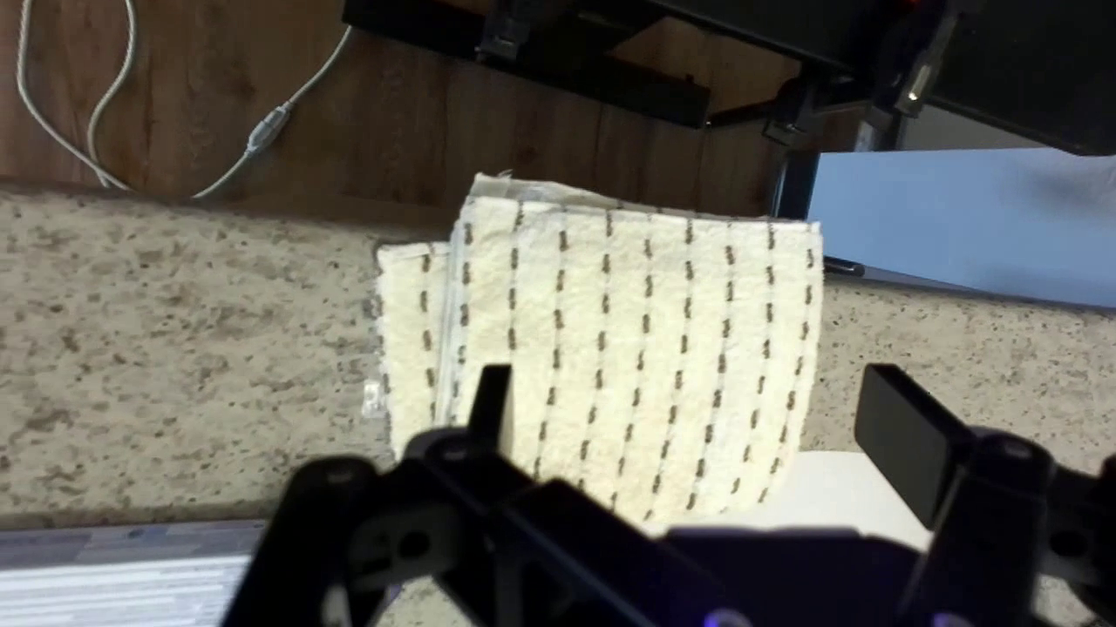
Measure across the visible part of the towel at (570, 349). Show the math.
Physical size ≈ 22.6 cm
Endpoints: (380, 320), (811, 387)
Size in the image = √((811 − 380)² + (387 − 320)²) = 436 px
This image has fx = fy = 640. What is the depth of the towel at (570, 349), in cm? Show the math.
Depth = focal length × physical size / size in the image = 640 × 22.6 / 436 = 33.2 cm
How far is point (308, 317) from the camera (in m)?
0.294
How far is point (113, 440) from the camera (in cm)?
28.5
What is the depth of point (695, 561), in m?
0.083
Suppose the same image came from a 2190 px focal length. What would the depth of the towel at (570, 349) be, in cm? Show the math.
Depth = focal length × physical size / size in the image = 2190 × 22.6 / 436 = 113.5 cm
